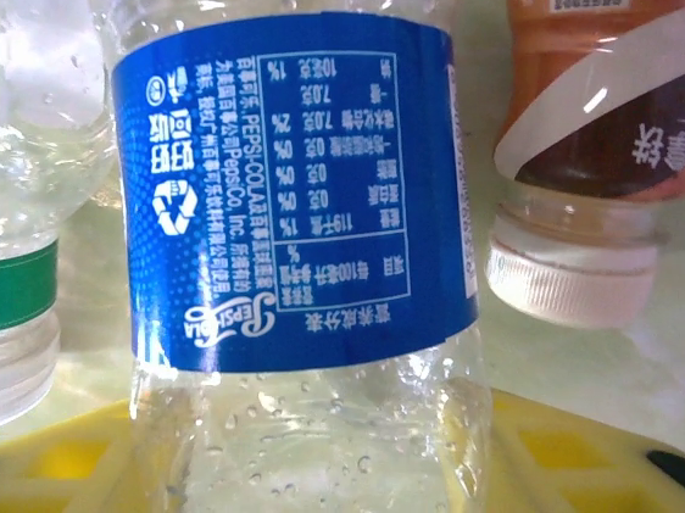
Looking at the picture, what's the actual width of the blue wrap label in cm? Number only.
5.2

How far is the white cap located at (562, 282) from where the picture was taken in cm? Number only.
9.3

